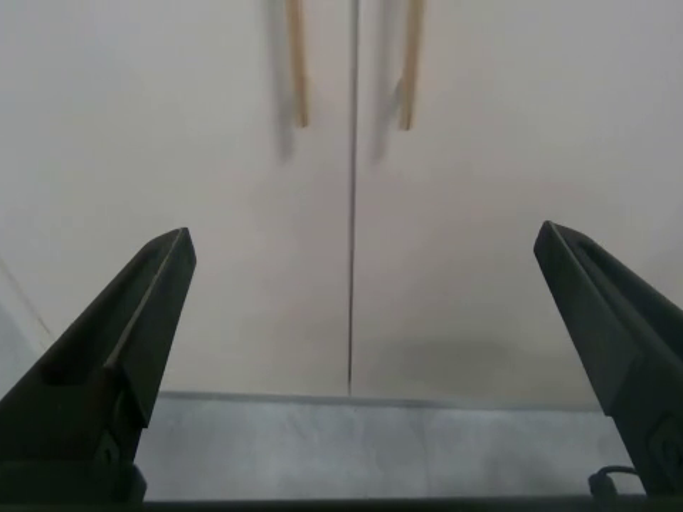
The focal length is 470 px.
(1) Pick the nearer of pixel [564, 93] and pixel [551, 367].
Solution: Pixel [564, 93]
(2) Give me the direct distance from the double cabinet doors at [352, 169] to pixel [352, 39].
Solution: 10.9 centimeters
(3) Estimate how far from the lens pixel [522, 98] is.
Solution: 35.0 centimeters
(4) What is the distance between the camera and the double cabinet doors at [352, 169]?
Solution: 40.1 centimeters
(5) I need the actual distance from pixel [522, 98] to pixel [477, 259], not the on-screen one.
Solution: 17.2 centimeters
